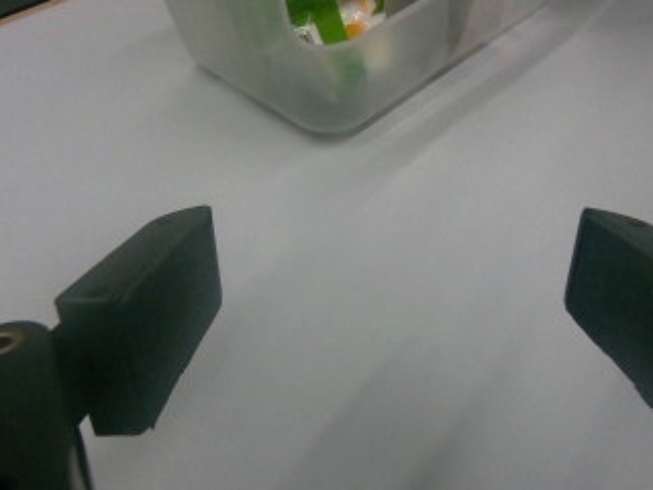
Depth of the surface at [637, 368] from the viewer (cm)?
About 7.5 centimeters from the camera.
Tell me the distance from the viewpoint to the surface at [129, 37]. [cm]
I'd say 30.1 centimeters.
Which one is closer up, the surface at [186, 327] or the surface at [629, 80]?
The surface at [186, 327] is in front.
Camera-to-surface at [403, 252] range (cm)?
The camera is 16.9 centimeters from the surface at [403, 252].
